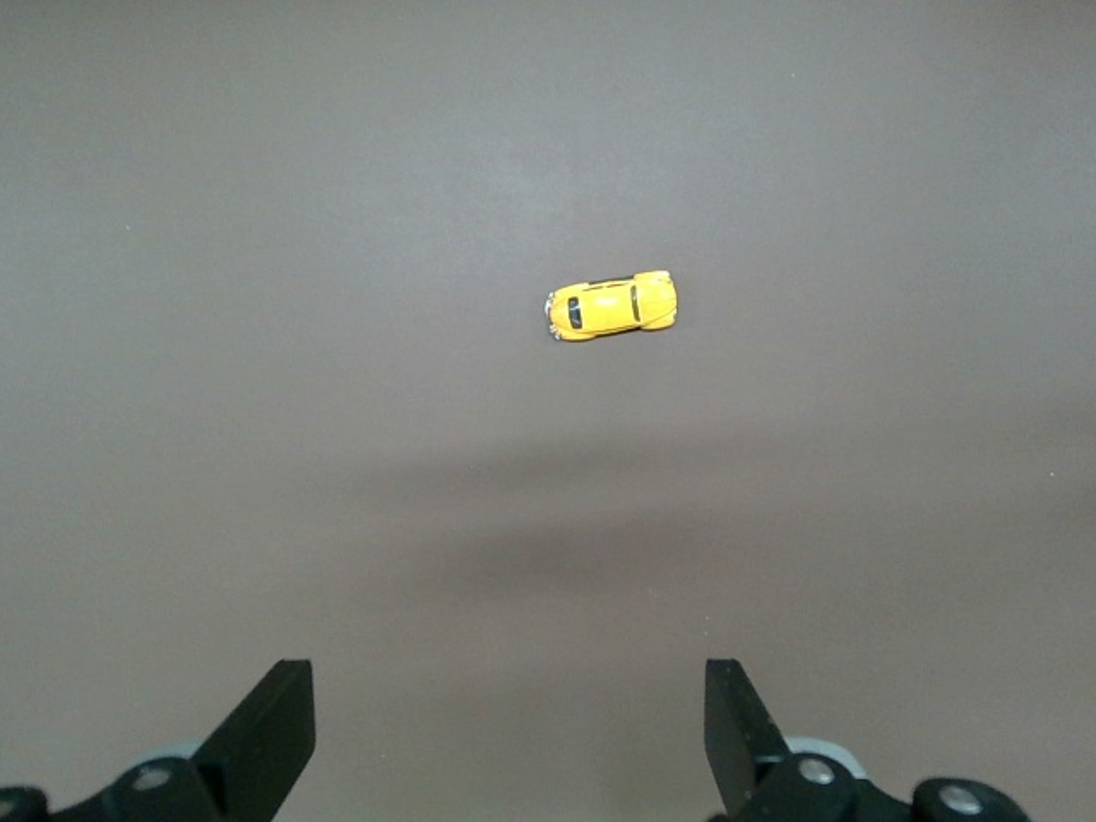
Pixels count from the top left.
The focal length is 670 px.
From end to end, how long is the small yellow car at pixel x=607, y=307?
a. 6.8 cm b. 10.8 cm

b

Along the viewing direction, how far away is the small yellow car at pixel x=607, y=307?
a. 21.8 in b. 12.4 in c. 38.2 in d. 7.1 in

a

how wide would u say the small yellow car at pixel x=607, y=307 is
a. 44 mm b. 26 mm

a

